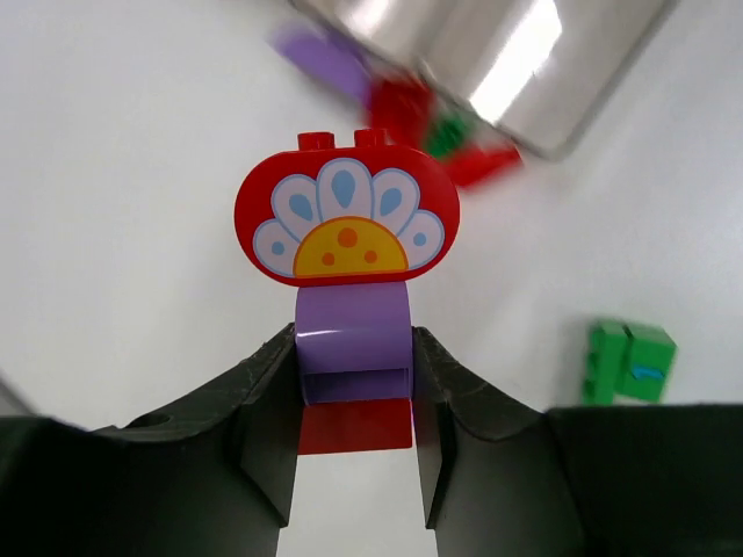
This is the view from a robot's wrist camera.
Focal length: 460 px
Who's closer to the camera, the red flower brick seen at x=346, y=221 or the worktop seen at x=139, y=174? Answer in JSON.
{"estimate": "red flower brick"}
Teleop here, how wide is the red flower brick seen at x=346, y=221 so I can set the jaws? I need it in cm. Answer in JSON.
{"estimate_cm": 3.8}
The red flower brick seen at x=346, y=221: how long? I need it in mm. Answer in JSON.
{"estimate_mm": 62}
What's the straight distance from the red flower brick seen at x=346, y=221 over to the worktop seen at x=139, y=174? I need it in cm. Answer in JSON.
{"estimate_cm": 29.0}
